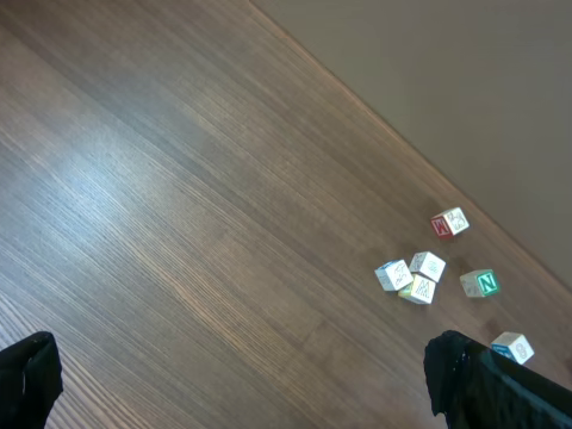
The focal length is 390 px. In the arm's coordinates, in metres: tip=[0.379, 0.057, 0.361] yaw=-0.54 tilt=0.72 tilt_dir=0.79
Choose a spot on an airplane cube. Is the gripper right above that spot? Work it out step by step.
Airplane cube: pixel (393, 273)
Where the gripper would land: (182, 317)
Error right in the picture ≈ 0.261 m
Error up in the picture ≈ 0.055 m
Picture right, in the arm's axes = (cos(yaw), sin(yaw)) = (cos(-0.54), sin(-0.54)) = (0.858, -0.514)
Picture up, in the arm's axes = (-sin(yaw), cos(yaw)) = (0.514, 0.858)
Move = error right × picture right + error up × picture up = 0.261 × (0.858, -0.514) + 0.055 × (0.514, 0.858) = (0.252, -0.087) m
Target = tip + move = (0.379, 0.057) + (0.252, -0.087) = (0.631, -0.030) m
Length of the move = √(0.252² + (-0.087)²) = 0.267 m
Lined up (within 0.02 m)? 0.267 ≥ 0.02, so no
